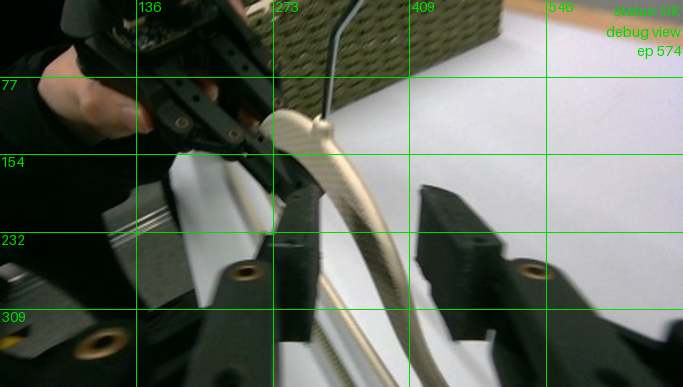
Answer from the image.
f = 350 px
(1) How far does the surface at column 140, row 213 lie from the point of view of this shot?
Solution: Around 144.2 cm.
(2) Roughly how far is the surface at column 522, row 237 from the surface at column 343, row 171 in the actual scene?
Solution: They're about 17.5 cm apart.
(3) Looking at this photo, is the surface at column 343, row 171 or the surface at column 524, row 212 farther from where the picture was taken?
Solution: The surface at column 524, row 212 is the farther one.
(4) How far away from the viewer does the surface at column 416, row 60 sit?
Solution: The camera is 40.3 cm from the surface at column 416, row 60.
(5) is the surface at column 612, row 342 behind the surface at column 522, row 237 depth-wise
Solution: No
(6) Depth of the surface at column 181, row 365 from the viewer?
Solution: 6.1 cm, roughly.
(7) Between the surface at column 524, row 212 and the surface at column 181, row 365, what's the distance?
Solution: I get 24.7 cm.
